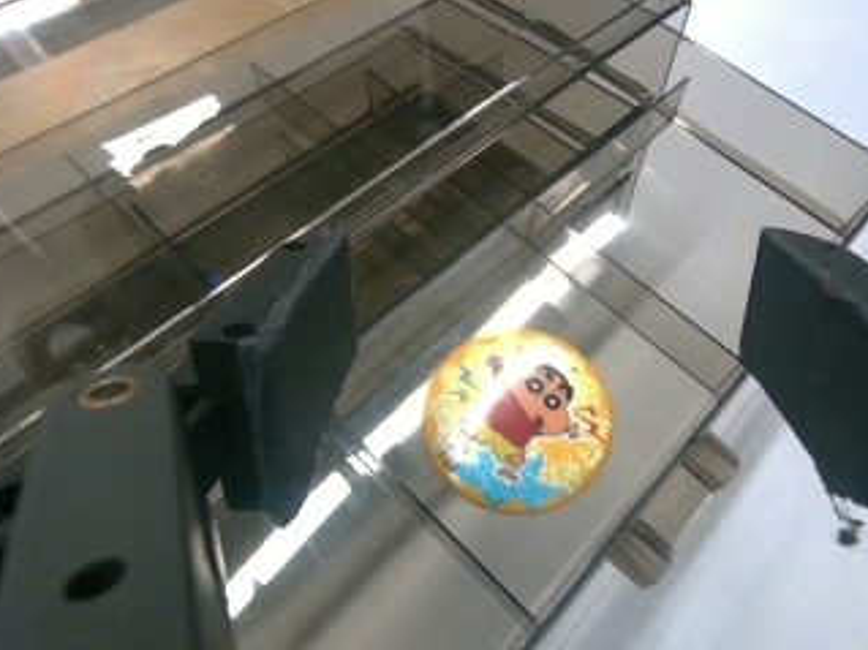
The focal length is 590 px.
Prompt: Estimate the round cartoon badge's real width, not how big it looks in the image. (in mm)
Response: 42 mm or so.

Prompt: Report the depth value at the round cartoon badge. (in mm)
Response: Roughly 133 mm.

